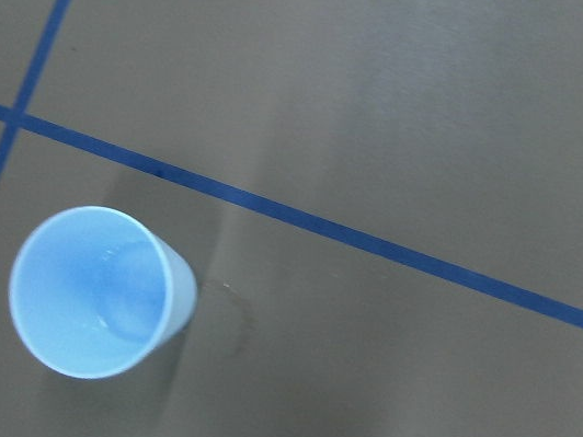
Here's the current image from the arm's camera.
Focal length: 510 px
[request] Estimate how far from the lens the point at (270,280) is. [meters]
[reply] 0.305 m.
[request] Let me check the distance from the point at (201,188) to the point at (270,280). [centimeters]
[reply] 7.2 cm.
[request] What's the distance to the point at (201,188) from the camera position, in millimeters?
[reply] 317 mm.
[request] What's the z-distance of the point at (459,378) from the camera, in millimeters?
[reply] 286 mm.
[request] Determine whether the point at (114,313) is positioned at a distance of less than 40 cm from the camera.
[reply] Yes.
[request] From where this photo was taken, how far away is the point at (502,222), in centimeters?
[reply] 29.7 cm.
